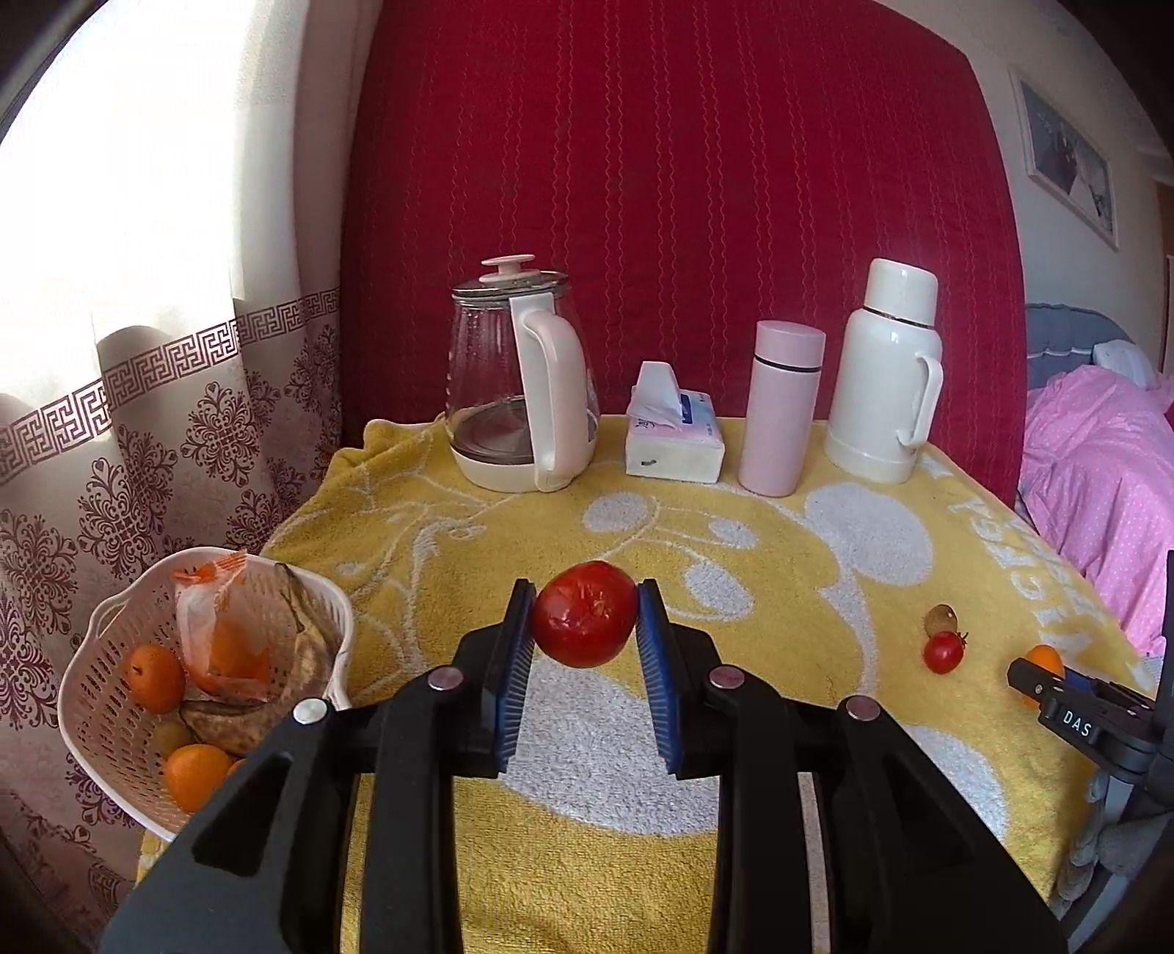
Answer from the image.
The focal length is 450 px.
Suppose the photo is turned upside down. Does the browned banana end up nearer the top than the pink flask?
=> yes
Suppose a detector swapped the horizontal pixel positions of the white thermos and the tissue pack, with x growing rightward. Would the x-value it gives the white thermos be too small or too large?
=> too small
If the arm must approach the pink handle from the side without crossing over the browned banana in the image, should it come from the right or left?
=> right
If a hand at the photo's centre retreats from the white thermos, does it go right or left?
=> left
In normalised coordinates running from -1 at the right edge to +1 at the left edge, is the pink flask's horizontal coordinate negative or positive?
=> negative
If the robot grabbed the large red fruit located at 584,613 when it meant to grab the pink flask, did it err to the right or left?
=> left
